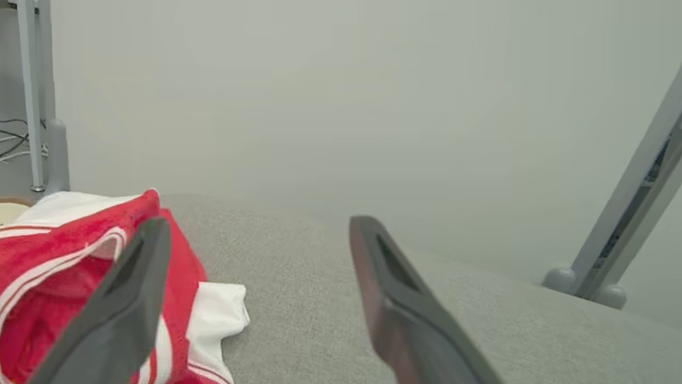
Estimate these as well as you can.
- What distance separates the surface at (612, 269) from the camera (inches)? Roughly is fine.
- The surface at (612, 269) appears at a camera distance of 30 inches.
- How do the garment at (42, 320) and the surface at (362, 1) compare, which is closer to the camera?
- In the comparison between the garment at (42, 320) and the surface at (362, 1), the closer to the camera is the garment at (42, 320).
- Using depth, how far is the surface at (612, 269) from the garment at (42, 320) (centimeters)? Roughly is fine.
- The segment joining the surface at (612, 269) and the garment at (42, 320) has a length of 80 centimeters.
